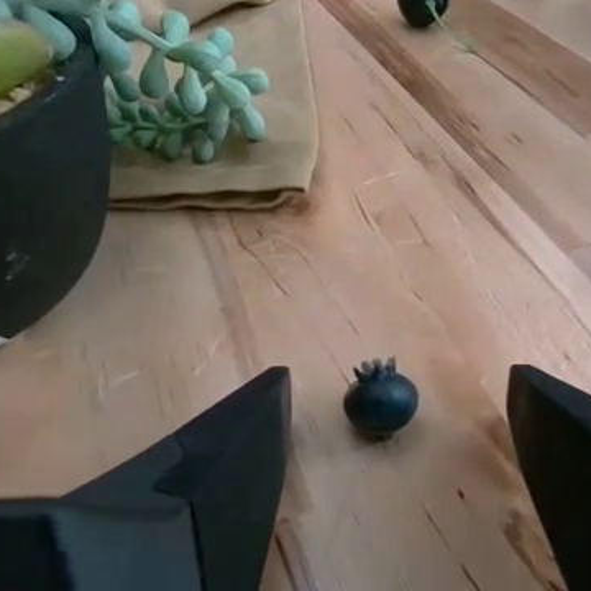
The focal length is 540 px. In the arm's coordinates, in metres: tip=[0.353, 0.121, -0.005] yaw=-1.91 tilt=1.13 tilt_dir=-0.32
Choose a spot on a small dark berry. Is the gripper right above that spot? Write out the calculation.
Small dark berry: pixel (381, 399)
Going straight down, the gripper lands at: (407, 386)
Error right in the picture ~ -0.005 m
Error up in the picture ~ -0.003 m
Picture right, in the arm's axes = (cos(yaw), sin(yaw)) = (cos(-1.91), sin(-1.91)) = (-0.333, -0.943)
Picture up, in the arm's axes = (-sin(yaw), cos(yaw)) = (0.943, -0.333)
Move = error right * picture right + error up * picture up = -0.005 * (-0.333, -0.943) + (-0.003) * (0.943, -0.333) = (-0.001, 0.006) m
New position = tip + move = (0.353, 0.121) + (-0.001, 0.006) = (0.352, 0.127) m
Length of the move = sqrt((-0.001)**2 + 0.006**2) = 0.006 m
Lined up (within 0.02 m)? 0.006 < 0.02, so yes
